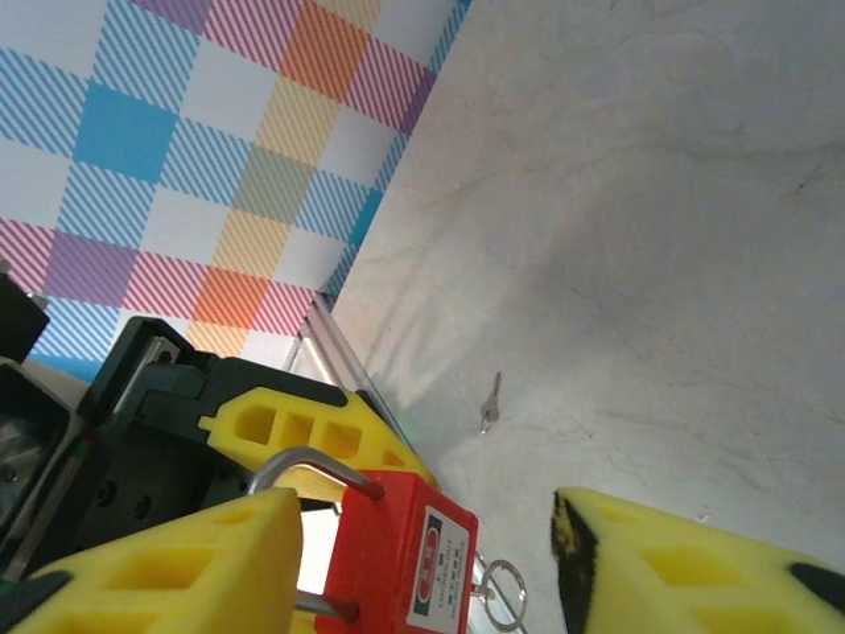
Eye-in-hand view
### In the frame, are the jaws right or left of the loose key located at <490, 400>?
left

### Would driving the gripper straight ahead bring it within 1 centimeter of the padlock located at <396, 555>? Reply YES or NO.
NO

### Would you say the loose key located at <490, 400> is closer to the viewer than the padlock located at <396, 555>, or farther from the viewer?
farther

